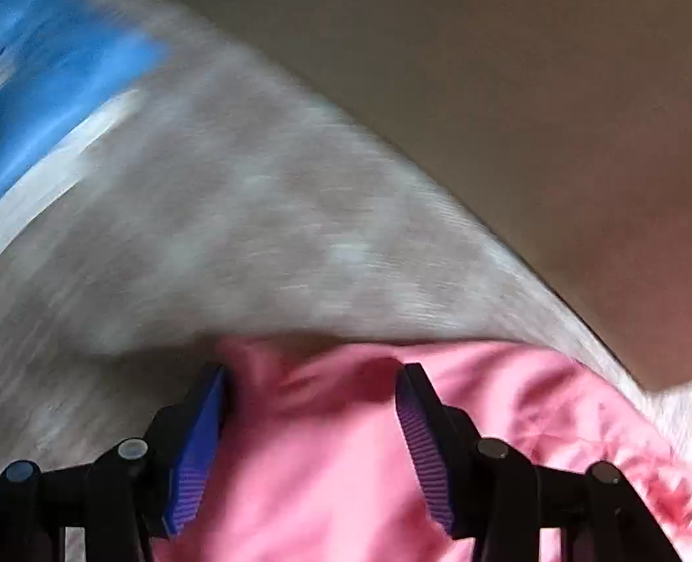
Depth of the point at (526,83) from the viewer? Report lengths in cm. 10.8
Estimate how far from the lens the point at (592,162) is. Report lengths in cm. 11.5
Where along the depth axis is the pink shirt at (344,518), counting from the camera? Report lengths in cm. 12.4
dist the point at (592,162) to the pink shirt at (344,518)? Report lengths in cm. 14.7
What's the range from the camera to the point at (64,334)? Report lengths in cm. 12.8
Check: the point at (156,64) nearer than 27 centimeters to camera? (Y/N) Y.
